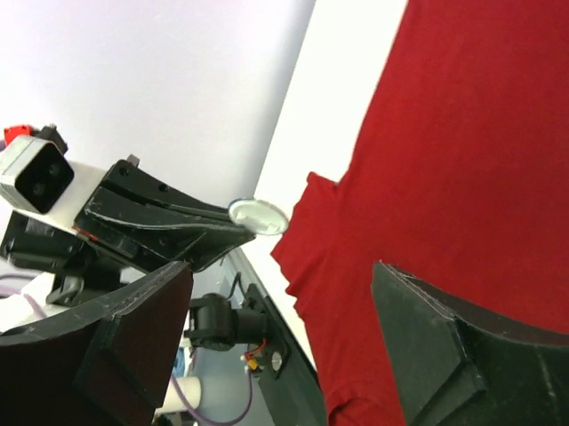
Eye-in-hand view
The approach-axis offset between the TCP and the T-shirt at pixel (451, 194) is 0.17 m.
In this image, the T-shirt sits on the gripper's right.
